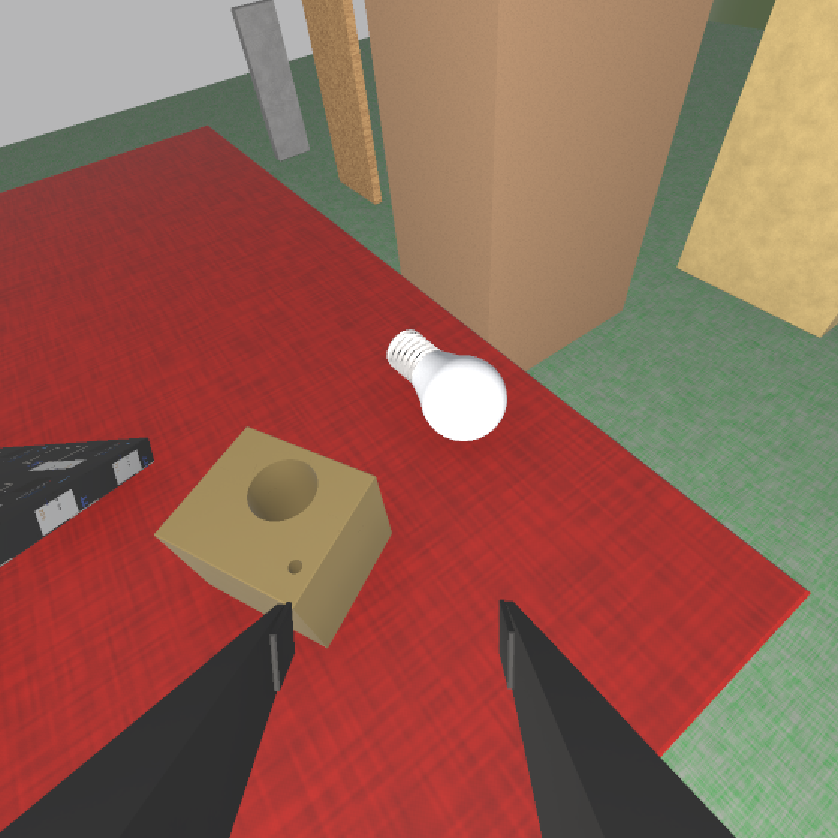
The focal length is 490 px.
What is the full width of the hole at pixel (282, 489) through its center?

1.2 in

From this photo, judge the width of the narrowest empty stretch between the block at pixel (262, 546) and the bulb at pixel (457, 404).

2.1 in

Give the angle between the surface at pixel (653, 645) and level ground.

0 degrees

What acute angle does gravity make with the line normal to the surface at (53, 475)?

34 degrees

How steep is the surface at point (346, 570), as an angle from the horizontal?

90 degrees

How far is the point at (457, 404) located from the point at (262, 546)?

4.4 in

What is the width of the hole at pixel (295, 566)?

0.2 in

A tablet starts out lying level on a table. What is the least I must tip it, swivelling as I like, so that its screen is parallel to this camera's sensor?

39 degrees

